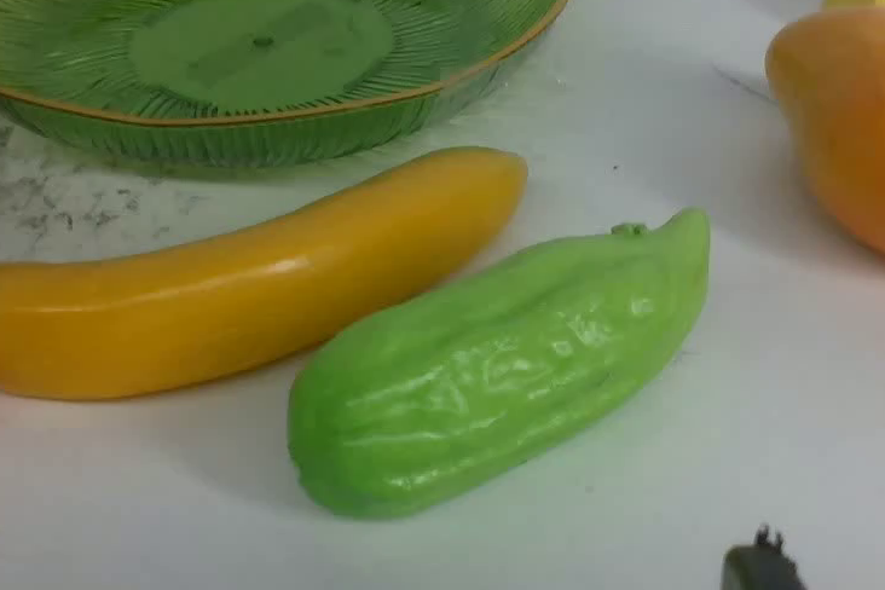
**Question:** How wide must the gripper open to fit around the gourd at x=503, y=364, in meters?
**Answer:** The gourd at x=503, y=364 has a width of 0.046 m.

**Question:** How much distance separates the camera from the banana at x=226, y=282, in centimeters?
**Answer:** The estimated depth of the banana at x=226, y=282 from the camera is 28.6 cm.

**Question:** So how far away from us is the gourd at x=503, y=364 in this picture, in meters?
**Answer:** In camera coordinates, the gourd at x=503, y=364 has a depth of 0.250 m.

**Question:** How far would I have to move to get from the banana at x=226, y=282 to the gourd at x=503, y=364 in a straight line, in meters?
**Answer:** A straight line from the banana at x=226, y=282 to the gourd at x=503, y=364 would be 0.082 m long.

